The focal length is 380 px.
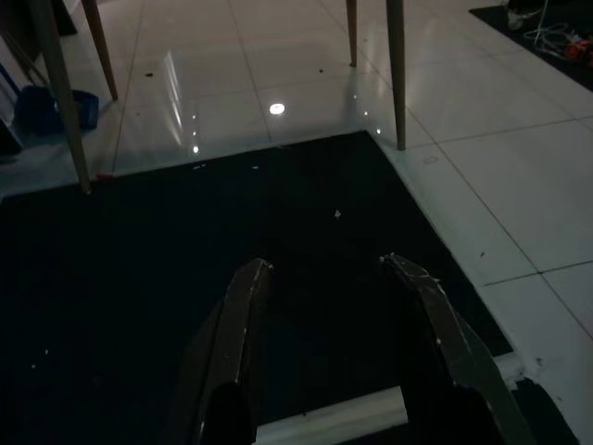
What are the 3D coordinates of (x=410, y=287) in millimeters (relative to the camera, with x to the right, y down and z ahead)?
(25, 15, 88)

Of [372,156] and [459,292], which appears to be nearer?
[459,292]

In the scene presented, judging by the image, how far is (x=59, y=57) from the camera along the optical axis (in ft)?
3.170

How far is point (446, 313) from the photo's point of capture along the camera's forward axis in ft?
0.261

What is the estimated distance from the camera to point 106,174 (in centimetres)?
123.6

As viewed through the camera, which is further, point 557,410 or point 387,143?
point 387,143

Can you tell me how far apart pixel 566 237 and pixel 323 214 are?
640 mm

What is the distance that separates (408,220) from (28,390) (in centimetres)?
96.6

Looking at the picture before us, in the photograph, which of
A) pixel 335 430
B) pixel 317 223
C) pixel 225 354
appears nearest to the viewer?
pixel 225 354

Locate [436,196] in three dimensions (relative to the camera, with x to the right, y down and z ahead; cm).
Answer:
(39.6, -7.5, 110.7)

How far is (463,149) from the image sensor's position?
124.5cm

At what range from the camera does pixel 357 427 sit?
2.325ft

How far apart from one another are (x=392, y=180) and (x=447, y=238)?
0.830ft

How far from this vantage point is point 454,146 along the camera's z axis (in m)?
1.258

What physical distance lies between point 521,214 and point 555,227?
8.8 cm

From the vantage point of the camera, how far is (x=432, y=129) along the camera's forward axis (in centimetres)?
132.8

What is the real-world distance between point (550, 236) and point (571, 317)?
23.7 cm

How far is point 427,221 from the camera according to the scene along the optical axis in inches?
40.90

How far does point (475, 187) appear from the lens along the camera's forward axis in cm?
112.5

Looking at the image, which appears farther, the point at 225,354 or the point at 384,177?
the point at 384,177

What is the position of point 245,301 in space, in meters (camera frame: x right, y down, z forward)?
(-0.012, 0.018, 0.084)

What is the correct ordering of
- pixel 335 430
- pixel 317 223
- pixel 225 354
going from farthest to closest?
pixel 317 223, pixel 335 430, pixel 225 354

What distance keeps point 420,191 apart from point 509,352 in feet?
1.638
